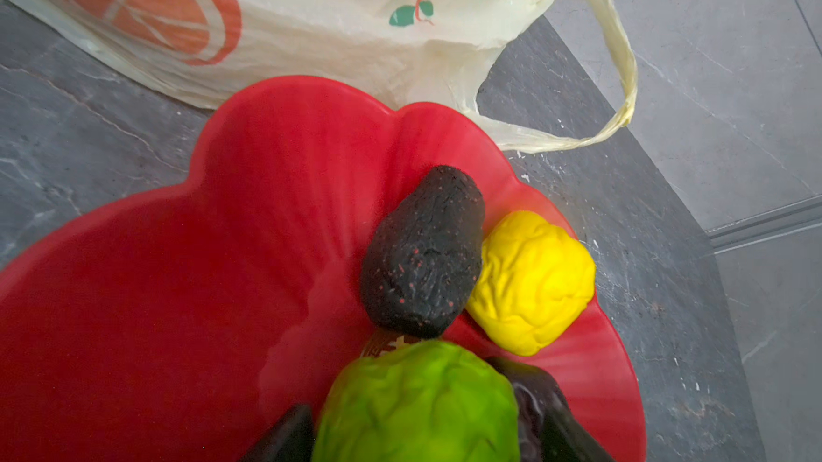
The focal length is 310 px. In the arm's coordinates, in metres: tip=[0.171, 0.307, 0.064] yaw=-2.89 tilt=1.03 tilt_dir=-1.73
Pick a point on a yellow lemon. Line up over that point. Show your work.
Yellow lemon: at (533, 291)
Spot straight below the gripper: (425, 419)
Offset right in the picture ~ 0.059 m
Offset up in the picture ~ 0.047 m
Picture right, in the arm's axes = (cos(yaw), sin(yaw)) = (cos(-2.89), sin(-2.89)) = (-0.969, -0.249)
Picture up, in the arm's axes = (-sin(yaw), cos(yaw)) = (0.249, -0.969)
Move = offset right * picture right + offset up * picture up = 0.059 * (-0.969, -0.249) + 0.047 * (0.249, -0.969) = (-0.045, -0.060) m
New position = tip + move = (0.171, 0.307) + (-0.045, -0.060) = (0.126, 0.247) m
Distance to move = sqrt((-0.045)**2 + (-0.060)**2) = 0.075 m
Lined up already (within 0.02 m)? 0.075 >= 0.02, so no
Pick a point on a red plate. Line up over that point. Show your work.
Red plate: at (182, 314)
Spot straight below the gripper: (425, 419)
Offset right in the picture ~ -0.067 m
Offset up in the picture ~ 0.028 m
Picture right, in the arm's axes = (cos(yaw), sin(yaw)) = (cos(-2.89), sin(-2.89)) = (-0.969, -0.249)
Picture up, in the arm's axes = (-sin(yaw), cos(yaw)) = (0.249, -0.969)
Move = offset right * picture right + offset up * picture up = -0.067 * (-0.969, -0.249) + 0.028 * (0.249, -0.969) = (0.072, -0.010) m
New position = tip + move = (0.171, 0.307) + (0.072, -0.010) = (0.243, 0.297) m
Distance to move = sqrt(0.072**2 + (-0.010)**2) = 0.073 m
Lined up already (within 0.02 m)? 0.073 >= 0.02, so no
